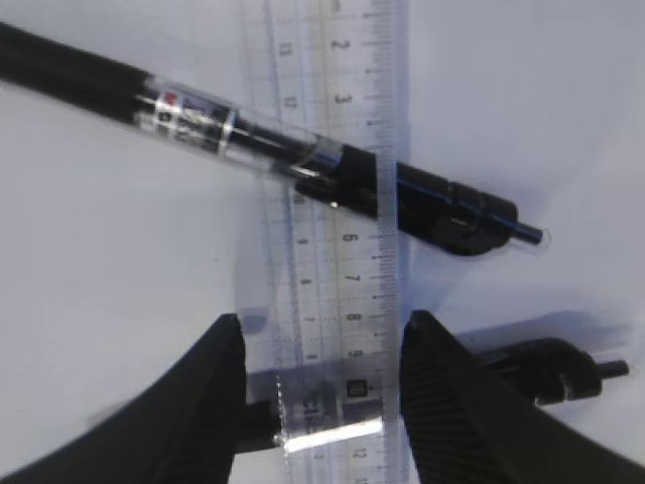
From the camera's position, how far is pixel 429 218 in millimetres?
111

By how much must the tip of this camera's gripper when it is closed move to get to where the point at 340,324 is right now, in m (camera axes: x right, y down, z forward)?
(0.005, 0.000, 0.001)

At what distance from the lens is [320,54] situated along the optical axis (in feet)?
0.35

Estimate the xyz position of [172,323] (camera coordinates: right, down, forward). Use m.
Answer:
(-0.039, 0.026, 0.127)

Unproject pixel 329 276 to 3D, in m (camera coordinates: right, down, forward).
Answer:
(0.001, 0.013, 0.119)

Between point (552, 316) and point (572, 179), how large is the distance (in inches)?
1.44

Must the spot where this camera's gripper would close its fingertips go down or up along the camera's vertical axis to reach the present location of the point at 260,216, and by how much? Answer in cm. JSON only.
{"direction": "up", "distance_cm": 2.7}

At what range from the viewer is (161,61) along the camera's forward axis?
10.6 cm

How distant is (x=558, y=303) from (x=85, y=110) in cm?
12.4

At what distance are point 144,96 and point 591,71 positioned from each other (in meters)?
0.10

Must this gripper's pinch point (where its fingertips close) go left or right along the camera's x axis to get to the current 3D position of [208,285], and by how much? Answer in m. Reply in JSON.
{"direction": "left", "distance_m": 0.028}

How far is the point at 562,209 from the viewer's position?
12.1cm

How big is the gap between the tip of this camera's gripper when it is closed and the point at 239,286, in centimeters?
2.2

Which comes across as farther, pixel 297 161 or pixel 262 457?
pixel 262 457

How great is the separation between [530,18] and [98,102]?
3.61 inches

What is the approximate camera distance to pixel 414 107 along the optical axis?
111 mm

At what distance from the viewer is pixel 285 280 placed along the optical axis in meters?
0.12

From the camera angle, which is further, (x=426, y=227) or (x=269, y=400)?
(x=269, y=400)

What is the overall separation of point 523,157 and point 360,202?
0.04 meters

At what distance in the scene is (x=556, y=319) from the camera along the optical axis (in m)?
0.13

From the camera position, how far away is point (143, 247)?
12.0 cm

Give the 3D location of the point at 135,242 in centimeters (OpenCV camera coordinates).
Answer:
(-4.6, 0.5, 12.0)

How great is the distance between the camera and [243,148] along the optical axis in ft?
0.34

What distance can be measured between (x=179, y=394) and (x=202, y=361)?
0.43 inches

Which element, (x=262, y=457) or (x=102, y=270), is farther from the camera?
(x=262, y=457)
